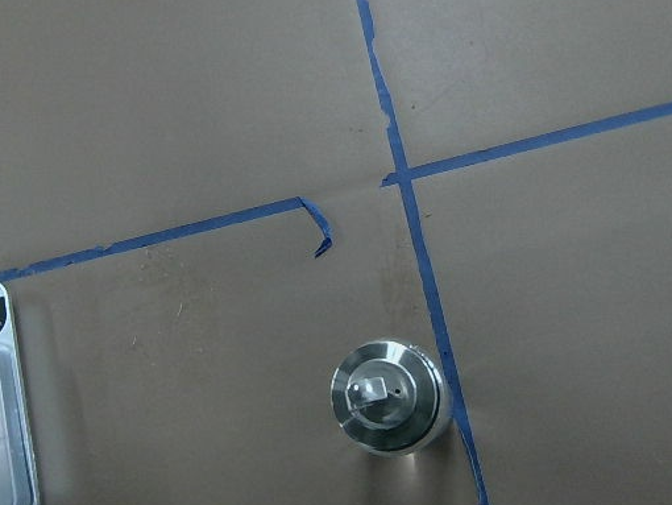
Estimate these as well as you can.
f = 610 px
- For this image, is the spot at 356,368 less than 70 cm away from the camera?
A. No
B. Yes
- B
- Taking depth into account, what's the distance between the spot at 298,334 and the spot at 527,322?
A. 17.2 cm
B. 33.8 cm
- A
- Report the depth value at the spot at 233,165.
A. 52.3 cm
B. 247.2 cm
C. 147.2 cm
D. 87.7 cm
- A
- Please report the distance between the lens and the spot at 274,313.
A. 194.7 cm
B. 97.0 cm
C. 48.3 cm
D. 390.6 cm
- C
- the depth at the spot at 527,322?
A. 45.0 cm
B. 19.1 cm
C. 29.3 cm
D. 69.0 cm
- A
- Is the spot at 298,334 less than 21 cm away from where the picture was taken?
A. No
B. Yes
- A
